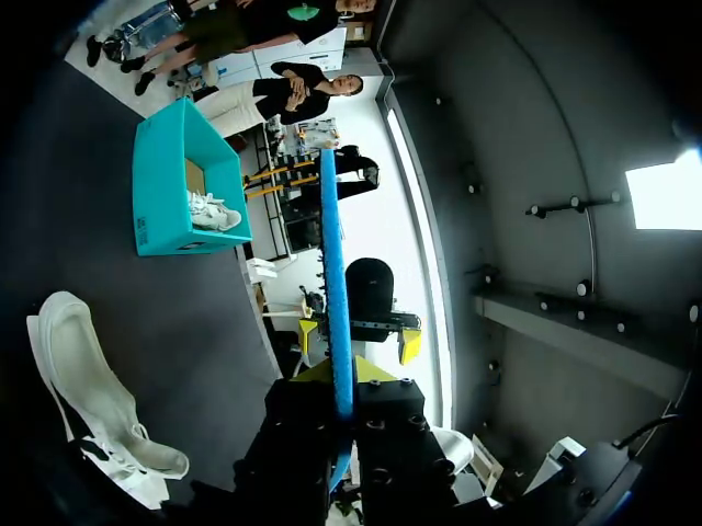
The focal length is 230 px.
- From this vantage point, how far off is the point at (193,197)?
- 0.41 m
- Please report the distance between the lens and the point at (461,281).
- 3.10 m
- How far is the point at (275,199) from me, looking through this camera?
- 2.58 m
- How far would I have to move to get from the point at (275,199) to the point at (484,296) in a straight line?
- 3.01 m
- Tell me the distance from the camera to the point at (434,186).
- 2.99 m
